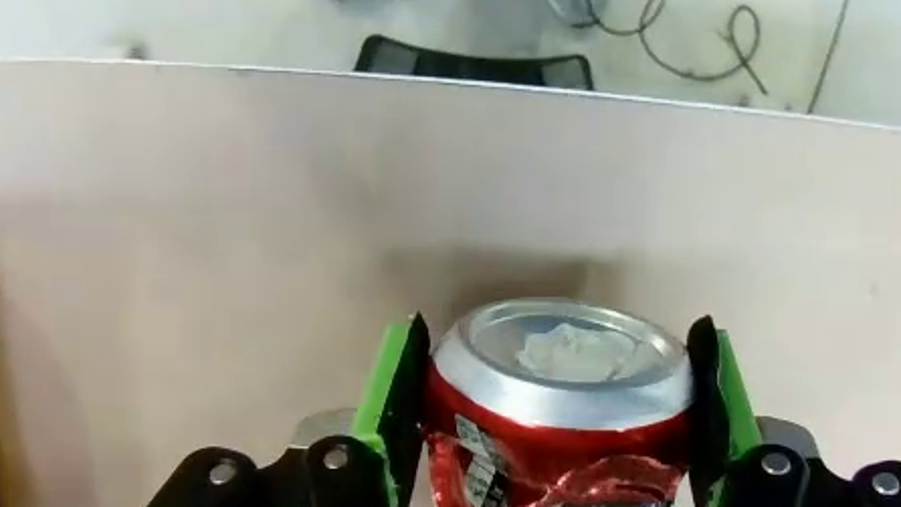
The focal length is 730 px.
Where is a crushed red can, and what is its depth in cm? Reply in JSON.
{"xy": [558, 398], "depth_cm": 11.5}
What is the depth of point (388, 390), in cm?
12.2
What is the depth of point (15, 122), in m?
0.134
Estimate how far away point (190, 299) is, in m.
0.150
